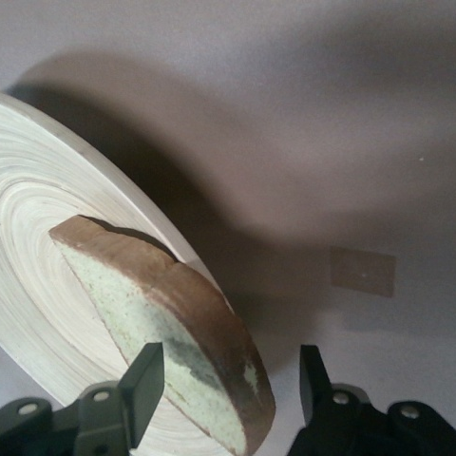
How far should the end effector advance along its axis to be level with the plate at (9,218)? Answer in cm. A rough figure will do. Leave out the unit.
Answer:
10
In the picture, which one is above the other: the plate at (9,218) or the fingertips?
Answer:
the plate at (9,218)
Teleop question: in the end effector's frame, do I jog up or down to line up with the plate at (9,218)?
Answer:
up
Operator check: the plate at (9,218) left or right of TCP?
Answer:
left
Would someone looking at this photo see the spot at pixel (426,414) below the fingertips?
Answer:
yes
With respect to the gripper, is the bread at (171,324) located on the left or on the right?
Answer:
left
